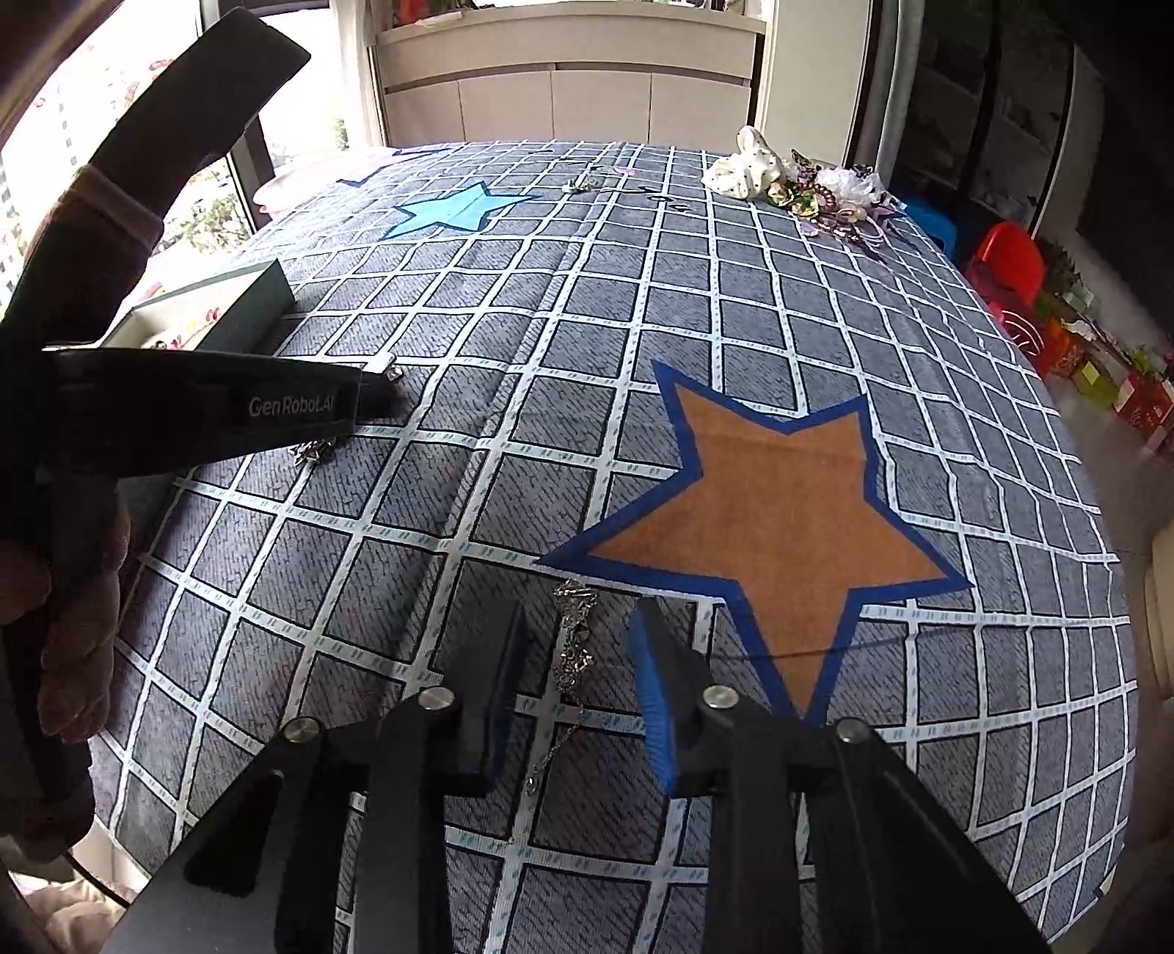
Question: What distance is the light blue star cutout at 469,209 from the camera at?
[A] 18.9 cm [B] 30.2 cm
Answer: [B] 30.2 cm

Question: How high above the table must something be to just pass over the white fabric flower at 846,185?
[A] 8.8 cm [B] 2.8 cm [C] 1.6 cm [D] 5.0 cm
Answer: [D] 5.0 cm

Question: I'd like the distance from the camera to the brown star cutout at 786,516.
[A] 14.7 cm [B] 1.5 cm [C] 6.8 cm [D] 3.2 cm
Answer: [A] 14.7 cm

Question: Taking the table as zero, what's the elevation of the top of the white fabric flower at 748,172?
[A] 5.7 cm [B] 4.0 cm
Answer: [A] 5.7 cm

